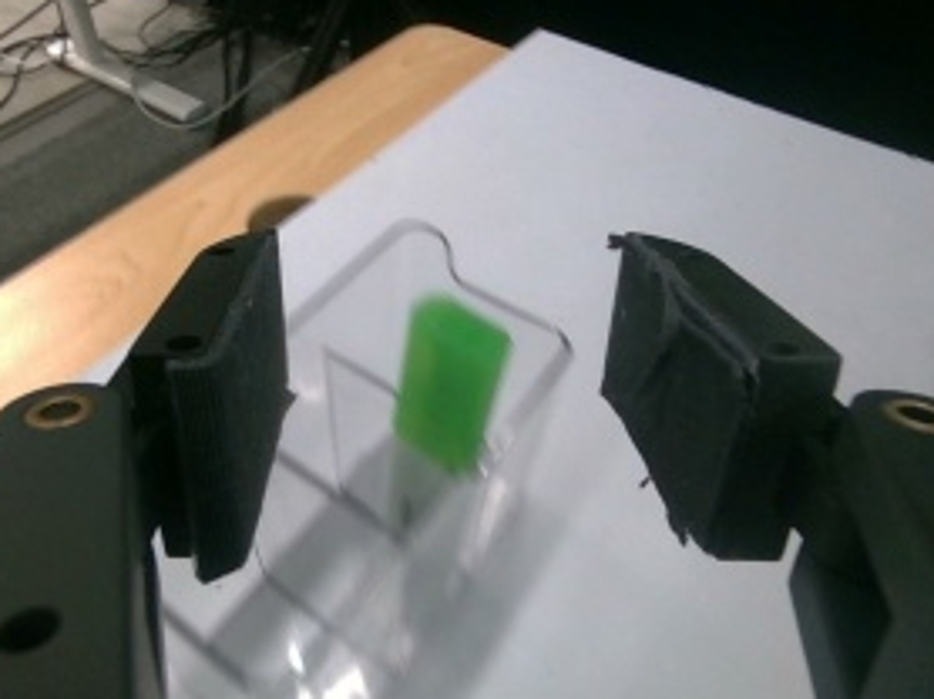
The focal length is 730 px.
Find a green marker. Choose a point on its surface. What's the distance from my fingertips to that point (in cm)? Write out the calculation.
Where the fingertips would meet: at (432, 328), depth ≈ 10.8 cm
Green marker: at (451, 378), depth ≈ 16.8 cm
Forward = object depth - fingertip depth = 16.8 - 10.8 = 6.0 cm
Right of the fingertips ≈ 0.7 cm
Down from the fingertips ≈ 0.9 cm
Straight-line distance = √(forward² + right² + down²) = √(6.0² + 0.7² + 0.9²) = 6.1 cm
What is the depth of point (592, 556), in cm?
26.0
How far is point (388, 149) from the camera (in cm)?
42.3
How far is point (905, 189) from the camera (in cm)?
40.1
